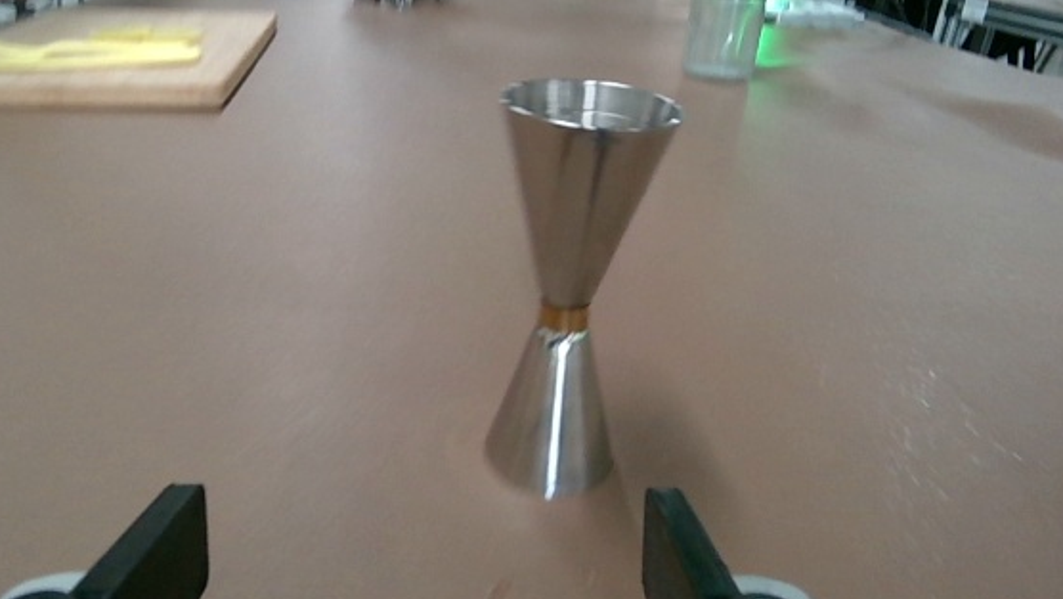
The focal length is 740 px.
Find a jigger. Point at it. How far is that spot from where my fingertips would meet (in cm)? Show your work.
Where the fingertips would meet: pixel (428, 500), depth ≈ 16.4 cm
Jigger: pixel (572, 288), depth ≈ 21.1 cm
Ahead = object depth - fingertip depth = 21.1 - 16.4 = 4.7 cm
Right of the fingertips ≈ 3.8 cm
Down from the fingertips ≈ -4.3 cm
Straight-line distance = sqrt(ahead^2 + right^2 + down^2) = sqrt(4.7^2 + 3.8^2 + (-4.3)^2) = 7.4 cm
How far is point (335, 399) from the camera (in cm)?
25.6
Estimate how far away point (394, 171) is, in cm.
46.2
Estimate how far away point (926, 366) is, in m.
0.293
